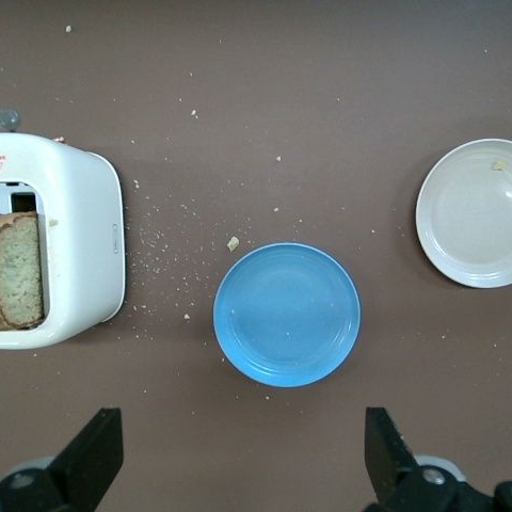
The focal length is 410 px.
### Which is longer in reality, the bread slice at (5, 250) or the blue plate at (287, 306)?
blue plate

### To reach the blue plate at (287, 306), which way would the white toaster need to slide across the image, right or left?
right

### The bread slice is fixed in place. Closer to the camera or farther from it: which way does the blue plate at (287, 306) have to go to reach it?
closer

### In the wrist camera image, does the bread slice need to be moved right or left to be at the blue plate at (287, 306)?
right

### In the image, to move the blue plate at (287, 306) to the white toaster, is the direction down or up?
up

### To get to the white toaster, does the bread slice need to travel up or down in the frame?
up

